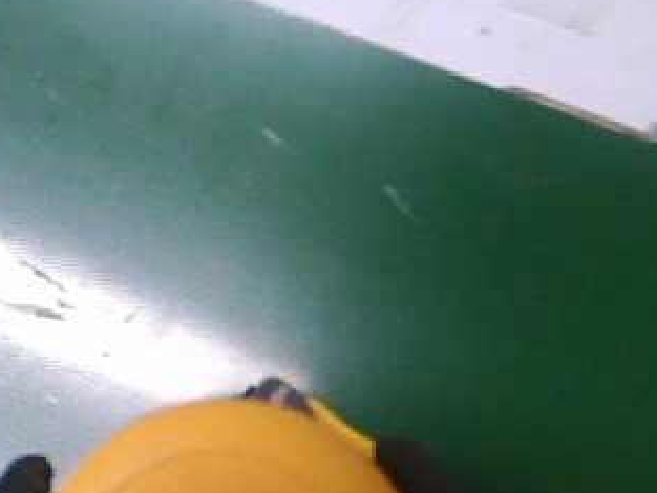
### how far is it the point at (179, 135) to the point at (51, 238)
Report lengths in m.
0.039 m.

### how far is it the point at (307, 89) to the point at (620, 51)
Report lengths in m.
0.123 m.

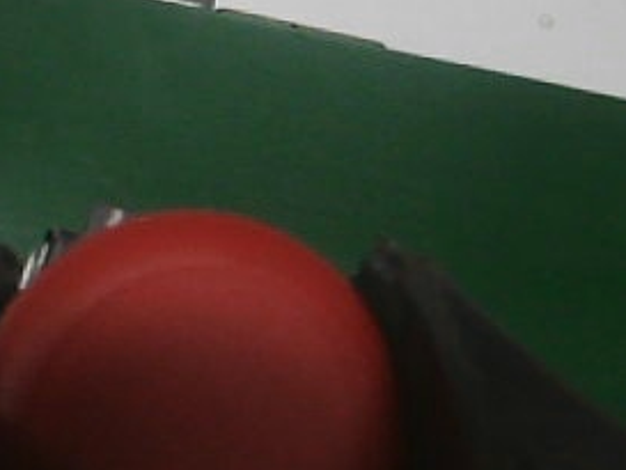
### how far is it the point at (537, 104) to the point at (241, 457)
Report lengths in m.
0.126 m.

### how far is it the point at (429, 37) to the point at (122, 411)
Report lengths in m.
0.203 m.

